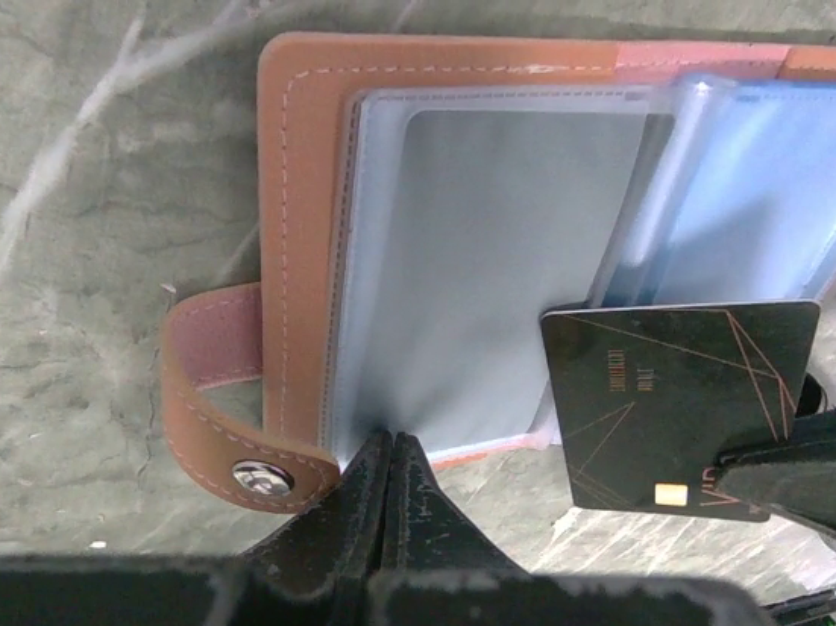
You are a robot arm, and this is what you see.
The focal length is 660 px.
How far is the dark credit card from my fingertips in cm? Reply in plain English. -> The distance from the fingertips to the dark credit card is 6.6 centimeters.
